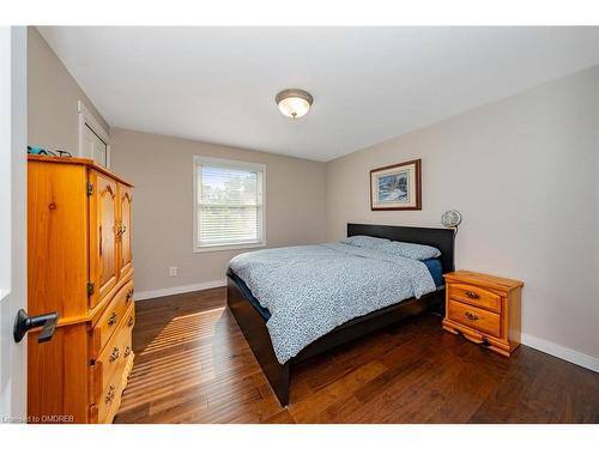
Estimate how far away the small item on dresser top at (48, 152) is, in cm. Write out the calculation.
Edges: (26, 150), (71, 153)
Physical size ≈ 19.8 cm
Size in the image = √((71 - 26)² + (153 - 150)²) = 45 px
Focal length ≈ 220 px
Distance from the camera = focal length · physical size / size in the image = 220 · 19.8 / 45 = 96.8 cm
